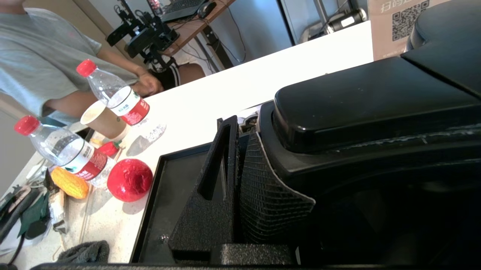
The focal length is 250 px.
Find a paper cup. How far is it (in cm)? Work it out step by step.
Pixel: (99, 118)
Edges: (87, 109), (122, 138)
Apparent size = sqrt((122 - 87)^2 + (138 - 109)^2) = 45 px
Physical size: about 11.4 cm
Depth = focal length * physical size / apparent size = 250 * 11.4 / 45 = 63.3 cm
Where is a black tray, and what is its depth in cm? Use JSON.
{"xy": [179, 166], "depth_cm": 47.8}
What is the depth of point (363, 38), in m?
0.46
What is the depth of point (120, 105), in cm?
50.0
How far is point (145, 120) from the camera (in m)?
0.54
